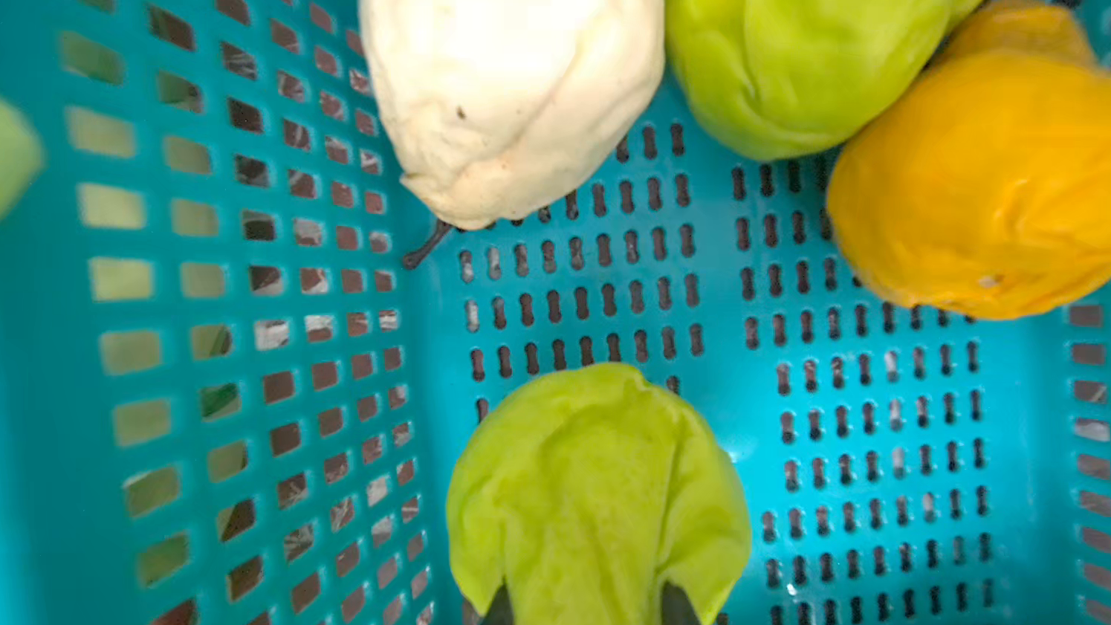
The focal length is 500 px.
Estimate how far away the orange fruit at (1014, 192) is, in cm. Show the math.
Physical span ≈ 6.1 cm
Edge pixels: (906, 91), (1108, 281)
Span in the image = sqrt((1108 - 906)^2 + (281 - 91)^2) = 277 px
Distance = focal length * physical span / span in the image = 500 * 6.1 / 277 = 11.0 cm
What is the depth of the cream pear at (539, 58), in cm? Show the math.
Physical span ≈ 6.5 cm
Edge pixels: (365, 58), (665, 58)
Span in the image = 665 - 365 = 300 px
Distance = focal length * physical span / span in the image = 500 * 6.5 / 300 = 10.8 cm
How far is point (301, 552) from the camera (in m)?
0.108
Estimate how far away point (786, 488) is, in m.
0.169
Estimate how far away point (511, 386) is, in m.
0.165
